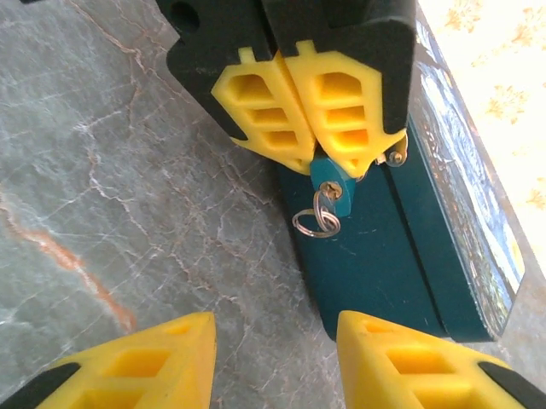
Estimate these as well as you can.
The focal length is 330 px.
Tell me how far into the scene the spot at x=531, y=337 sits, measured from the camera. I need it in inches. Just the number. 14.5
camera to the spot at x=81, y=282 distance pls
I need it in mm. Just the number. 127
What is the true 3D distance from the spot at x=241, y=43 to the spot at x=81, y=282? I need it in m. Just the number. 0.110
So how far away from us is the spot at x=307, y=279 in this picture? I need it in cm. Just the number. 19.7
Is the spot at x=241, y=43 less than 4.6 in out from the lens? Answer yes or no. Yes.
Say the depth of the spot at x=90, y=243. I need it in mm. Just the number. 133
